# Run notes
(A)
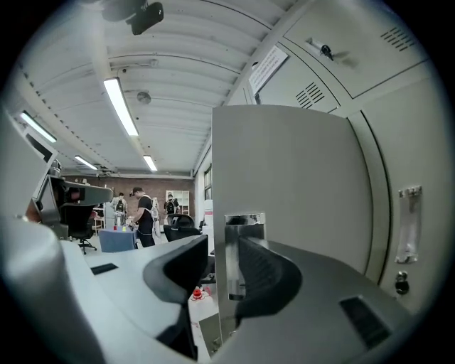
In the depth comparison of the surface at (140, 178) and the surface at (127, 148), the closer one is the surface at (127, 148).
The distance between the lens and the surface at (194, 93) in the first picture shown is 134 centimeters.
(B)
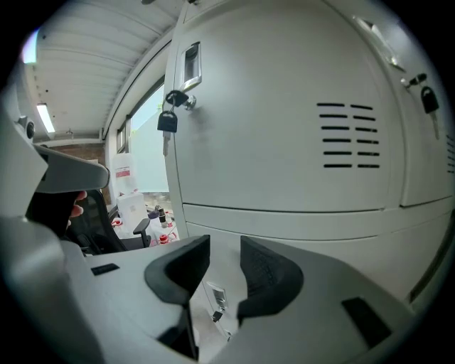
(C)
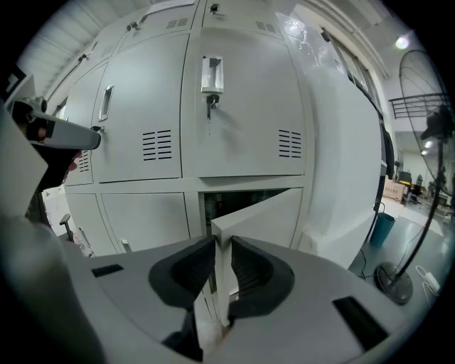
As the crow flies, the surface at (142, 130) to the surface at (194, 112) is 12 centimeters.
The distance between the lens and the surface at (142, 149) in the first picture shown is 257 centimeters.
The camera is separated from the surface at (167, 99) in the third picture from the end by 135 centimeters.
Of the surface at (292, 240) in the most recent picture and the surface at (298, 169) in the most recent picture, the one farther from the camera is the surface at (292, 240) in the most recent picture.
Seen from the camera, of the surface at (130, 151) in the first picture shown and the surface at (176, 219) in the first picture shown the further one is the surface at (130, 151) in the first picture shown.
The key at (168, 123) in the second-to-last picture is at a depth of 10 centimeters.
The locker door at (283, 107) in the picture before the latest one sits 8 centimeters from the camera.
